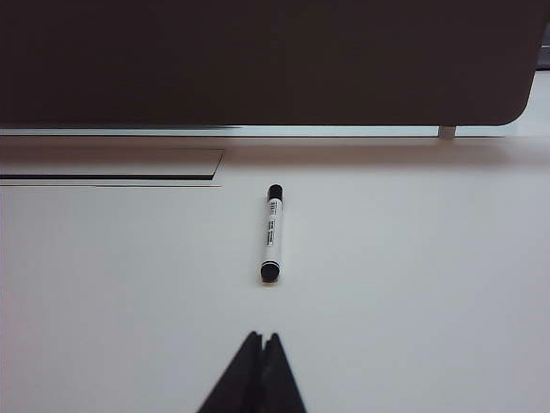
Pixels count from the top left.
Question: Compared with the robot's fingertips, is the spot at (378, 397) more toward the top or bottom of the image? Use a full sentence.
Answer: The spot at (378, 397) is closer to the bottom edge than the robot's fingertips.

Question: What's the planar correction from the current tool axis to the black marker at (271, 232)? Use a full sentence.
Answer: The in-plane displacement from the gripper axis to the black marker at (271, 232) amounts to 2.8 cm to the left and 16.2 cm down.

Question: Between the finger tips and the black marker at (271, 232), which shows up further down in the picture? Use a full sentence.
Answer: In the picture, the finger tips appear further down.

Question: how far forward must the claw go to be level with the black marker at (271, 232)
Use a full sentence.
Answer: Ignoring sideways offset, the black marker at (271, 232) is ahead of the fingertips along the gripper's pointing direction by 25.0 cm.

